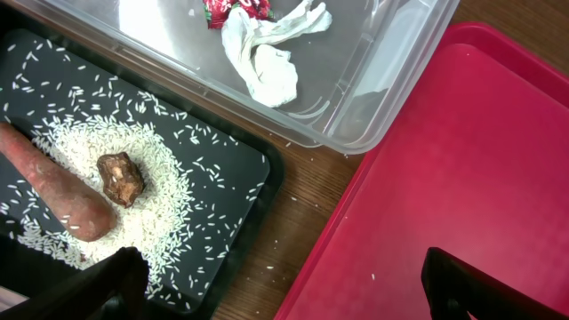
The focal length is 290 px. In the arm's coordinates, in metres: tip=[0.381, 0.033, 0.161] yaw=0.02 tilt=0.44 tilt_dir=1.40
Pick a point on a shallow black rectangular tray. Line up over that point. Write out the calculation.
Shallow black rectangular tray: pixel (24, 278)
Going straight down, the gripper lands at: (267, 194)
Error right in the image ≈ -0.205 m
Error up in the image ≈ -0.071 m
Image right, in the arm's axes = (cos(yaw), sin(yaw)) = (cos(0.02), sin(0.02)) = (1.000, 0.020)
Image up, in the arm's axes = (-sin(yaw), cos(yaw)) = (-0.020, 1.000)
Move = error right × image right + error up × image up = -0.205 × (1.000, 0.020) + (-0.071) × (-0.020, 1.000) = (-0.204, -0.075) m
New position = tip + move = (0.381, 0.033) + (-0.204, -0.075) = (0.177, -0.042) m
Length of the move = √((-0.204)² + (-0.075)²) = 0.217 m
Lined up to begin with (within 0.02 m)? 0.217 ≥ 0.02, so no
